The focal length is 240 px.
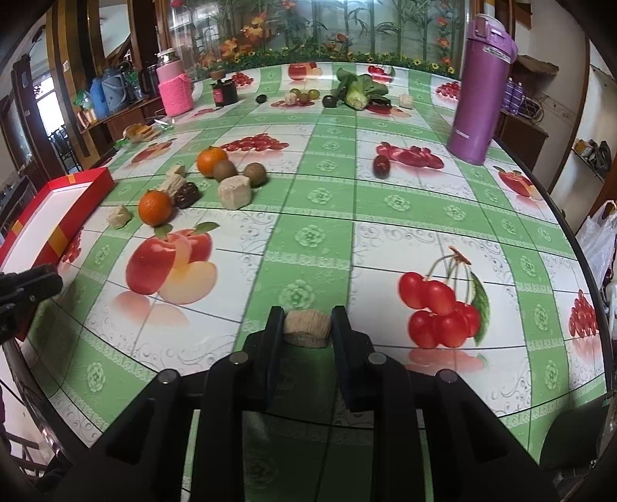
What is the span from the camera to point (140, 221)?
0.19 m

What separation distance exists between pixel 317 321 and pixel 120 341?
134mm

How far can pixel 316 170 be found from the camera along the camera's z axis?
0.746 ft

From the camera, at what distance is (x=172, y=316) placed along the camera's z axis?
0.430ft

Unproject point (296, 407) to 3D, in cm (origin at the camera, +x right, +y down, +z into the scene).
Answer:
(-0.5, 7.5, 9.9)

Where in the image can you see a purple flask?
(482,89)

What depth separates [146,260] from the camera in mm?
159

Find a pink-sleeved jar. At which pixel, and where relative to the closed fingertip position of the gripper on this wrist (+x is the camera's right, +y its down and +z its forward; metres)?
[176, 91], offset (-0.312, -0.426, 0.274)

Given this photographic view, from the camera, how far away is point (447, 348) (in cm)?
11.2

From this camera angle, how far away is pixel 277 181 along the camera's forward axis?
0.22 meters

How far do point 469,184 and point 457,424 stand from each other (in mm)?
262

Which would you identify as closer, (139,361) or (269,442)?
(269,442)

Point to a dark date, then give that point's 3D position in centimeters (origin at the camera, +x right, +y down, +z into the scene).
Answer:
[186, 194], at (-10.9, -5.5, 19.3)

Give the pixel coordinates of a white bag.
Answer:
(598, 239)

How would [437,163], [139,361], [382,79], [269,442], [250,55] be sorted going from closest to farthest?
[269,442], [139,361], [437,163], [382,79], [250,55]

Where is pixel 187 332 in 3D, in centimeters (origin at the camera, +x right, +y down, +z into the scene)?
(-7.1, 4.7, 12.4)

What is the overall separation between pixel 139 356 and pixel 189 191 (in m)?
0.15

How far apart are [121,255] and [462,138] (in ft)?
1.34

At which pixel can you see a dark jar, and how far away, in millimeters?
[225, 92], 420 millimeters

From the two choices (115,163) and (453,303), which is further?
(115,163)

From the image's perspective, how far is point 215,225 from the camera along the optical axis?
181 mm

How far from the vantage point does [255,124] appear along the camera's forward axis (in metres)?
0.33
